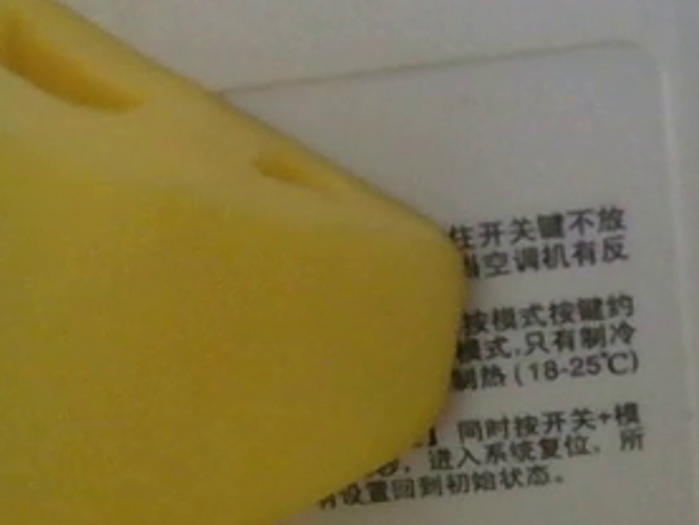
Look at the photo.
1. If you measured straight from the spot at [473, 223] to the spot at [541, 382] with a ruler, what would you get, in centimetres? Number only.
1.2
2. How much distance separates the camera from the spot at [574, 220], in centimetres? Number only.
6.4
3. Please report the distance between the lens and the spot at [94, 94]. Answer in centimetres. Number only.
6.2
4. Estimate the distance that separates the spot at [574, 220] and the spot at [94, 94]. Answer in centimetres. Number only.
3.1
